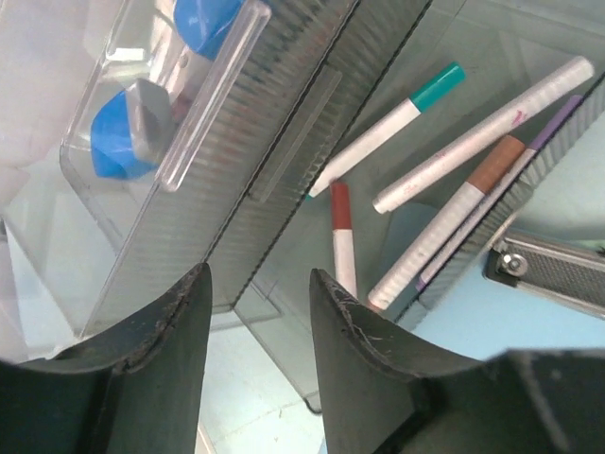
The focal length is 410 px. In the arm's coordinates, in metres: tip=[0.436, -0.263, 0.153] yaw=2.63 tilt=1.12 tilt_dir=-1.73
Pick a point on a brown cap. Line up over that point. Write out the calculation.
Brown cap: at (489, 172)
Where the gripper would land: (379, 277)
Error right in the image ≈ 0.066 m
Error up in the image ≈ 0.053 m
Image right, in the arm's axes = (cos(yaw), sin(yaw)) = (cos(2.63), sin(2.63)) = (-0.872, 0.490)
Image up, in the arm's axes = (-sin(yaw), cos(yaw)) = (-0.490, -0.872)
Move = error right · image right + error up · image up = 0.066 · (-0.872, 0.490) + 0.053 · (-0.490, -0.872) = (-0.084, -0.014) m
New position = tip + move = (0.436, -0.263) + (-0.084, -0.014) = (0.352, -0.277) m
Length of the move = √((-0.084)² + (-0.014)²) = 0.085 m
Lined up before moving (within 0.02 m)? 0.085 ≥ 0.02, so no
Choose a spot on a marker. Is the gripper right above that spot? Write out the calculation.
Marker: at (576, 71)
Where the gripper would land: (379, 277)
Error right in the image ≈ 0.107 m
Error up in the image ≈ 0.098 m
Image right, in the arm's axes = (cos(yaw), sin(yaw)) = (cos(2.63), sin(2.63)) = (-0.872, 0.490)
Image up, in the arm's axes = (-sin(yaw), cos(yaw)) = (-0.490, -0.872)
Move = error right · image right + error up · image up = 0.107 · (-0.872, 0.490) + 0.098 · (-0.490, -0.872) = (-0.141, -0.033) m
New position = tip + move = (0.436, -0.263) + (-0.141, -0.033) = (0.295, -0.296) m
Length of the move = √((-0.141)² + (-0.033)²) = 0.145 m
Lined up (within 0.02 m)? 0.145 ≥ 0.02, so no
